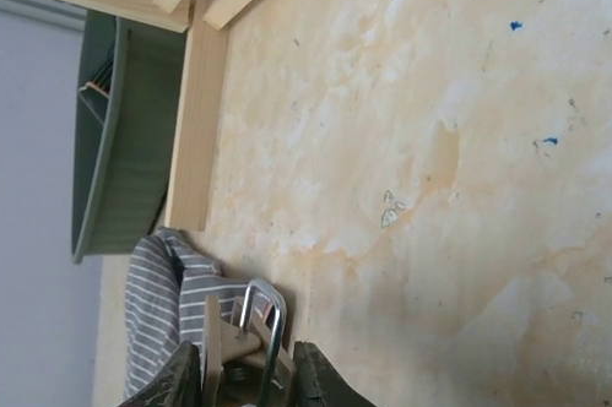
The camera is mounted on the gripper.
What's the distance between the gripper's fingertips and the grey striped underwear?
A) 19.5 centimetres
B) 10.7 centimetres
A)
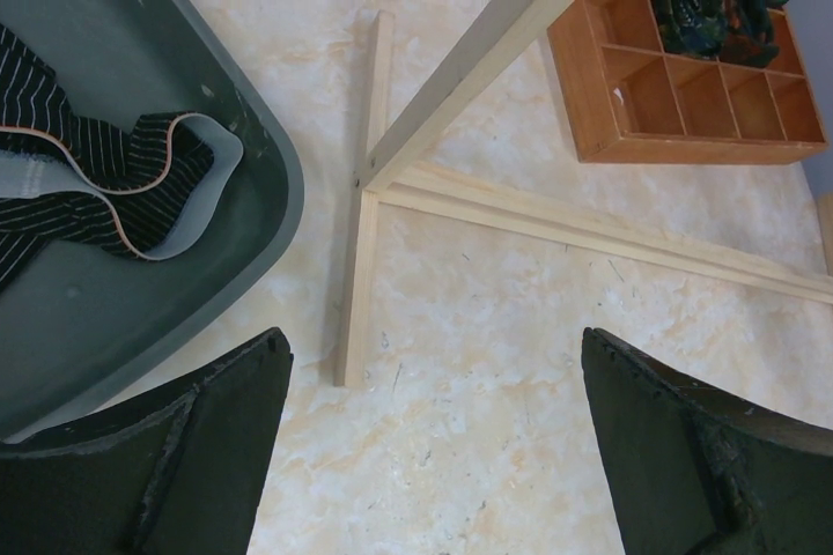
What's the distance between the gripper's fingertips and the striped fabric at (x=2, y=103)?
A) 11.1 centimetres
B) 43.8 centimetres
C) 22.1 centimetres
C)
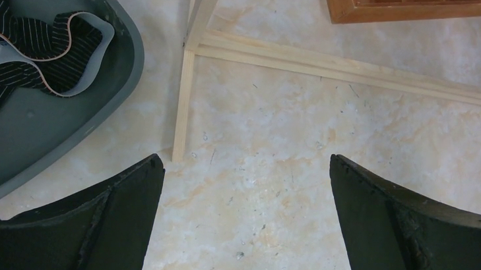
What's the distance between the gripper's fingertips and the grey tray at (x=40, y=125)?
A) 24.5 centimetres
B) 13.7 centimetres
A)
